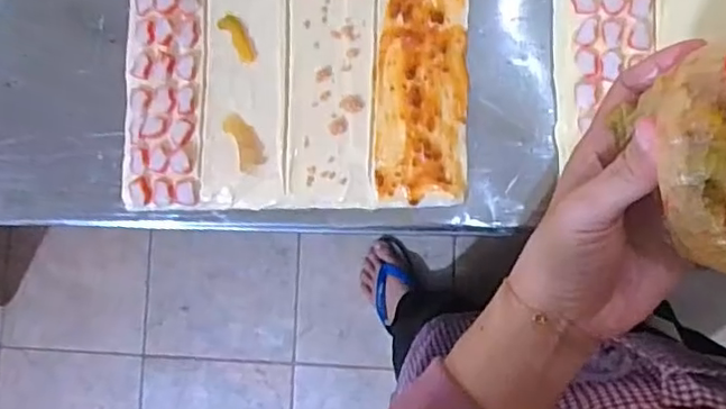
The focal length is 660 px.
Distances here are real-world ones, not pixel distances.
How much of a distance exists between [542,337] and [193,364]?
3.768ft

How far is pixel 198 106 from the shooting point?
1.629 ft

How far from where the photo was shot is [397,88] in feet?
1.558

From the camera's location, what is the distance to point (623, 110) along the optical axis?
297 mm

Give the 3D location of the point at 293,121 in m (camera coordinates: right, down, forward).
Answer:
(-0.050, -0.061, 0.485)

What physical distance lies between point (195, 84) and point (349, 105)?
0.383 feet

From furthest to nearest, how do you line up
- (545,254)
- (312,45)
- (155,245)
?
(155,245) → (312,45) → (545,254)

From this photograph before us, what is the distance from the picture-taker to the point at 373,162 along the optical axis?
1.556ft

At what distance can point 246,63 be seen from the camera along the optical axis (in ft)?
1.620

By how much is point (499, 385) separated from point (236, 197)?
0.852 ft

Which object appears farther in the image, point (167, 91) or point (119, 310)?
point (119, 310)

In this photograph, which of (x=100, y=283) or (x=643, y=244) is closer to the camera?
(x=643, y=244)

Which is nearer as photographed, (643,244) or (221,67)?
(643,244)

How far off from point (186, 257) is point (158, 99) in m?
0.894

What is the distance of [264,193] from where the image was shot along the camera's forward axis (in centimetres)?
48.6

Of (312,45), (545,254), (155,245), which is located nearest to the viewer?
(545,254)

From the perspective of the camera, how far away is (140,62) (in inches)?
19.97

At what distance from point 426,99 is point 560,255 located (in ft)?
0.701

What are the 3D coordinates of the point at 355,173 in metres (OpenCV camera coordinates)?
(-0.005, -0.023, 0.478)

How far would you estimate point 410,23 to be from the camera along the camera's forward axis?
477 millimetres

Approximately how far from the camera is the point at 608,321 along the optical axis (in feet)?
0.982

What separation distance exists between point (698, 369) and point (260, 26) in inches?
15.15

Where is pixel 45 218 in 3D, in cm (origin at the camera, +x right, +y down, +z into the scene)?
(-24.7, 1.0, 54.0)
